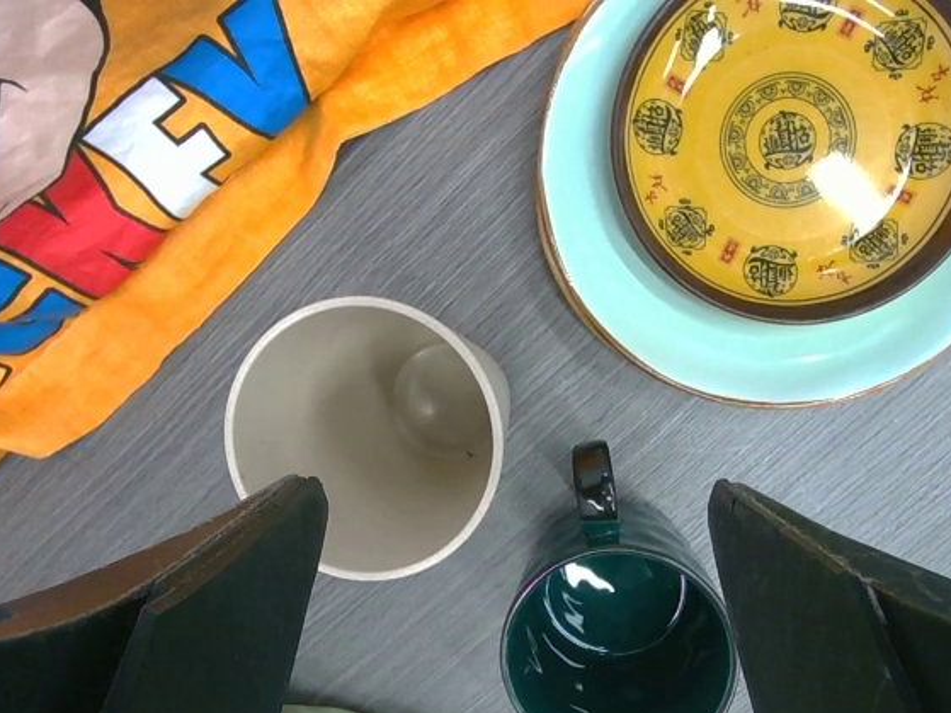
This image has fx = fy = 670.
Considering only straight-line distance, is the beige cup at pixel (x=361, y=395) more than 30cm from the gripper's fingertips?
nope

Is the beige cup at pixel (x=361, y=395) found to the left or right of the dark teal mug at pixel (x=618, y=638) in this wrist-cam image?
left

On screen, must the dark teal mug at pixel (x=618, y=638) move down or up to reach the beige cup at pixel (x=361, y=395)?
up

